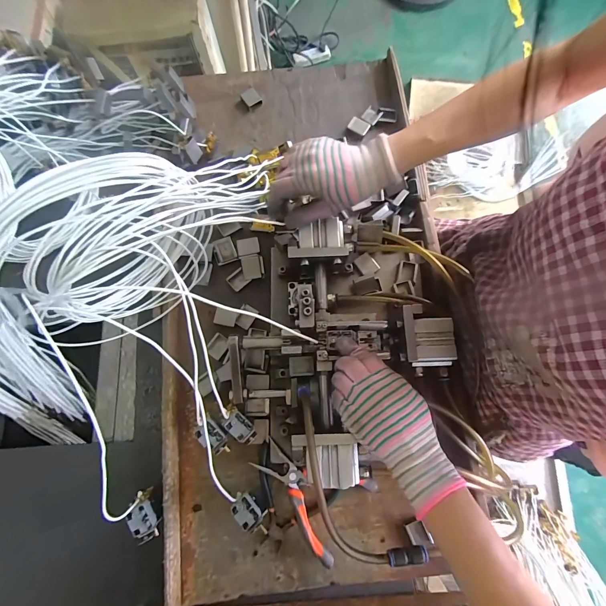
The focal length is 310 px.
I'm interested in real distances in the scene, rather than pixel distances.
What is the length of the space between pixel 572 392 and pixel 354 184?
0.27 meters

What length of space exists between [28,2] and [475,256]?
99.5 cm

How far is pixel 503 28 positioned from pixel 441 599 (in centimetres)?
229.4

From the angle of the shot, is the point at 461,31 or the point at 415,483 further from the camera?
the point at 461,31

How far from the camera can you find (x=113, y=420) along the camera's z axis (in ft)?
1.50

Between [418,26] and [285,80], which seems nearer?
[285,80]

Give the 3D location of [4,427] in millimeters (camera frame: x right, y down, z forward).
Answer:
(-436, 182, 458)

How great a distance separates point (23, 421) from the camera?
0.46 m

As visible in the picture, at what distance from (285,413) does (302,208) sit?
0.850 feet

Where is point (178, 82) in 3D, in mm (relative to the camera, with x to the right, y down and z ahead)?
(-189, -336, 477)

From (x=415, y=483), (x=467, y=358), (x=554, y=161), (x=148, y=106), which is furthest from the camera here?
(x=554, y=161)

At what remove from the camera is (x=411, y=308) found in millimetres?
389

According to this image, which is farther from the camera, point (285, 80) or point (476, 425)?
point (285, 80)

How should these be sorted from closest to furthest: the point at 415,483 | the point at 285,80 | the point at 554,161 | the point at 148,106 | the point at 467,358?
the point at 415,483
the point at 467,358
the point at 148,106
the point at 285,80
the point at 554,161

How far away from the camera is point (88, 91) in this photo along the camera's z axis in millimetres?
470

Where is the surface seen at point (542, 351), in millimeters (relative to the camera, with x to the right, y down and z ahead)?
(189, 38, 248)

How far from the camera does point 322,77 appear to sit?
1.822 ft

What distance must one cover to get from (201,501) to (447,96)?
5.670ft

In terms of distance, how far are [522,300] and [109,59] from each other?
1021 mm

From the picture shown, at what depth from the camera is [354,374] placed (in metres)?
0.33

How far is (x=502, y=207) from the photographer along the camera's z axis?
1.32 metres

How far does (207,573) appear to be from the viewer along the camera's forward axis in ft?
1.27

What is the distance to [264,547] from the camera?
39.6 centimetres
